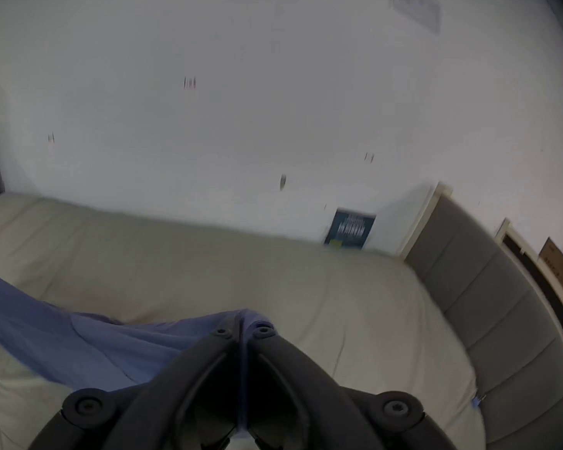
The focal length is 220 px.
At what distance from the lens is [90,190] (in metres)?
0.653

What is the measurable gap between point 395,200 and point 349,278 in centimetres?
37.7

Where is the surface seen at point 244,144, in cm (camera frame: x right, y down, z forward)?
(-11.0, -25.1, 64.9)

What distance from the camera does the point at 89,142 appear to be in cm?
55.5

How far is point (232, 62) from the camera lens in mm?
510

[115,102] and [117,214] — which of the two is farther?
[117,214]

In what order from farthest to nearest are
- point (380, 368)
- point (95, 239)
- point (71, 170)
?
point (71, 170)
point (95, 239)
point (380, 368)

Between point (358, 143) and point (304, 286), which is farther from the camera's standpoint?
point (358, 143)

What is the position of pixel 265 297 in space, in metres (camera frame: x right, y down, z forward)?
(-0.036, 0.177, 0.515)

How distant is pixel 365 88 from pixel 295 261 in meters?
0.590

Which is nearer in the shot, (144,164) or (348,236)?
(144,164)

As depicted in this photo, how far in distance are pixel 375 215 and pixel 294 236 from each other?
1.093ft

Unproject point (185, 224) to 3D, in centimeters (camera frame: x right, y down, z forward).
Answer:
(-32.8, -0.2, 70.3)

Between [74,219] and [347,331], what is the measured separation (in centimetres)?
93.4

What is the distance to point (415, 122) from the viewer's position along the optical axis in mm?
638

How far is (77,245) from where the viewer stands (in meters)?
0.451

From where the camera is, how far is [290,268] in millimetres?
637

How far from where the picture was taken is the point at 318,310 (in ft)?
1.695

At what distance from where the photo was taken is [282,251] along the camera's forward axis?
70.5cm

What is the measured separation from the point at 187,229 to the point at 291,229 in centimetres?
37.7

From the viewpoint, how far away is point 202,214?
0.761 meters

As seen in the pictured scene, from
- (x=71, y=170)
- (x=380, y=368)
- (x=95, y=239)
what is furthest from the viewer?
(x=71, y=170)

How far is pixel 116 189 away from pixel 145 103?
0.356m
